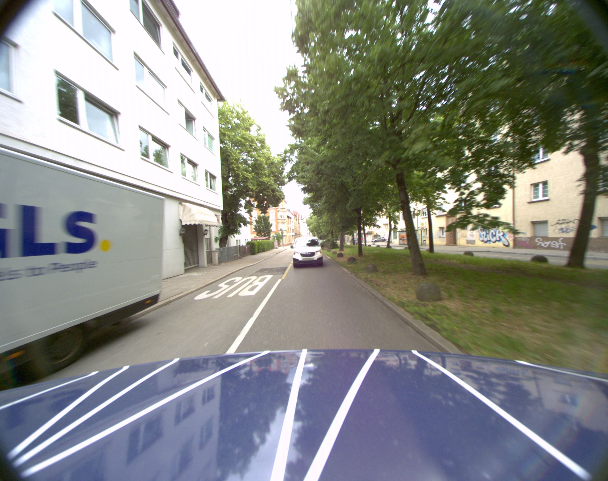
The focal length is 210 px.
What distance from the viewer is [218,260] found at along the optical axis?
53.5 feet

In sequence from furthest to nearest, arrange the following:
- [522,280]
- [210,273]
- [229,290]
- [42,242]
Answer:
1. [210,273]
2. [229,290]
3. [522,280]
4. [42,242]

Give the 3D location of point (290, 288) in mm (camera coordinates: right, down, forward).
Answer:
(-511, 1627, 7694)

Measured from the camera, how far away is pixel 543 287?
4.99 meters

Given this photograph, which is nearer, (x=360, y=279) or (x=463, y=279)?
(x=463, y=279)

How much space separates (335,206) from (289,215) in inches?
2391

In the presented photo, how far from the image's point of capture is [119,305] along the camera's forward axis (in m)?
3.70

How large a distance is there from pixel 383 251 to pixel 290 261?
785 cm

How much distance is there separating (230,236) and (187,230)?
10302 mm

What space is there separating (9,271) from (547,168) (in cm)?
2626

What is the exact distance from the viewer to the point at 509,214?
19.4 meters

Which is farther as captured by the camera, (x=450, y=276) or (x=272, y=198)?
(x=272, y=198)

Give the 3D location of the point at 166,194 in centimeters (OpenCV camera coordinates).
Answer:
(-636, -223, 979)

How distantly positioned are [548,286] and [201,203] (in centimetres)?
1496

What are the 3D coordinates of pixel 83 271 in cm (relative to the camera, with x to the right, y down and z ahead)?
(-318, 41, 306)

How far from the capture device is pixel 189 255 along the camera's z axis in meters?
13.4

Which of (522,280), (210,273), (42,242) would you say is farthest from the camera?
(210,273)

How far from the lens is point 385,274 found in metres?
7.83

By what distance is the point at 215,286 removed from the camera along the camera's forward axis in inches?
358

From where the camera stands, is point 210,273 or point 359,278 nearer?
point 359,278

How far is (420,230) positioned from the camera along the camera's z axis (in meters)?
34.3

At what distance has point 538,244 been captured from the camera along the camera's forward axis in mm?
17056

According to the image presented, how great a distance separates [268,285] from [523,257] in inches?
665
